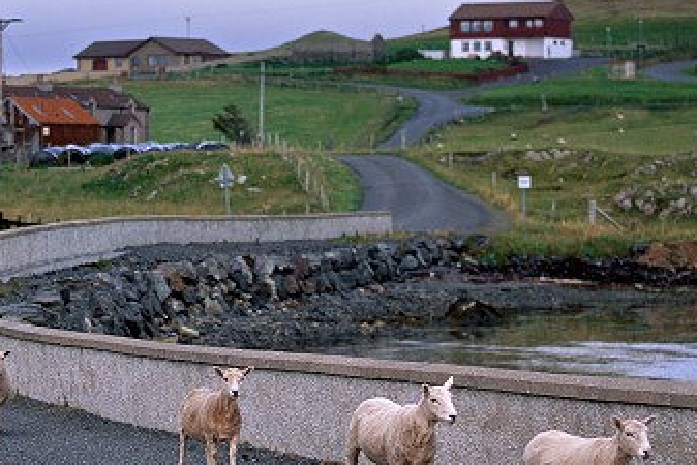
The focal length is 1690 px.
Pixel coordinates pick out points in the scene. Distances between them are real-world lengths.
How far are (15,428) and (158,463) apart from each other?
12.0 ft

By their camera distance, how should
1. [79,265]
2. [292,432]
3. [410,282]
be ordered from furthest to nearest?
[410,282]
[79,265]
[292,432]

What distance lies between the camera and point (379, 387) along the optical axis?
16917mm

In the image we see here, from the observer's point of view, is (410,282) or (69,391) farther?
(410,282)

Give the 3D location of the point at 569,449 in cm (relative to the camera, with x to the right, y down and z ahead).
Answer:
(169, 166, 1298)

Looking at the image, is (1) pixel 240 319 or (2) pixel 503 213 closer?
(1) pixel 240 319

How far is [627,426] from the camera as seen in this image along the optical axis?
40.4ft

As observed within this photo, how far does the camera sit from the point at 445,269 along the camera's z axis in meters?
67.6

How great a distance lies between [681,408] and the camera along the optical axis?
537 inches

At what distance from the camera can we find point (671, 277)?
67373mm

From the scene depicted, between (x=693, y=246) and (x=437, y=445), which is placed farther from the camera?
(x=693, y=246)

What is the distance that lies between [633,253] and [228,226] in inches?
679

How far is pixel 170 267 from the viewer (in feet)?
179

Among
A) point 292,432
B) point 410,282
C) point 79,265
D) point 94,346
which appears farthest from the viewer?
point 410,282

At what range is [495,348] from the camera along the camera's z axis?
49.0 metres

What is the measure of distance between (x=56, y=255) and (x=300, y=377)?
33009mm

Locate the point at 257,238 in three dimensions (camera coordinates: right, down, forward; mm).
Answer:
(-3602, 243, 67015)

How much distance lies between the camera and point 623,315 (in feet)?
191

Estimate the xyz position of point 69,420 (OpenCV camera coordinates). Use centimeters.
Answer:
(-362, 244, 2176)

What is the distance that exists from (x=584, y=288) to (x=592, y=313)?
6859mm

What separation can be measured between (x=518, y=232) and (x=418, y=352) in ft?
84.3

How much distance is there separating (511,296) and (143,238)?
13608 millimetres

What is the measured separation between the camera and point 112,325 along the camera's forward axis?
43071 millimetres
